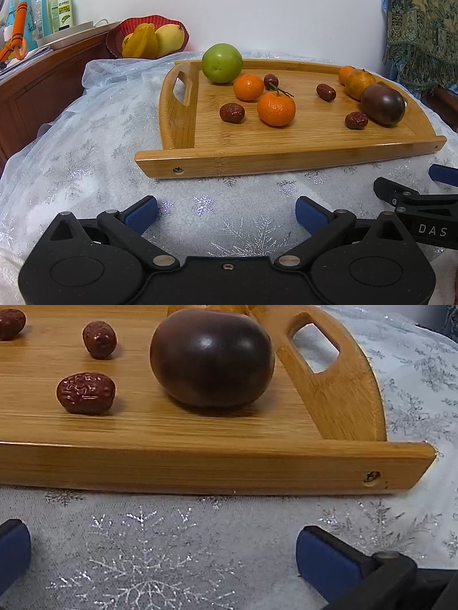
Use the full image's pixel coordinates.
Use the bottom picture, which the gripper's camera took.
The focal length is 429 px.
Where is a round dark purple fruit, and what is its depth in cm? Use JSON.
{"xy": [211, 358], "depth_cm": 19.6}
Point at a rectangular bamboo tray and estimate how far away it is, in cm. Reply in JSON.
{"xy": [67, 456], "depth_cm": 16.2}
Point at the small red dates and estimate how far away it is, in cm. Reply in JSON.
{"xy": [85, 393], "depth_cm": 20.3}
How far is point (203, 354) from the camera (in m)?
0.197
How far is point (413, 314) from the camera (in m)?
0.654
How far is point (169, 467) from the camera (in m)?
0.166
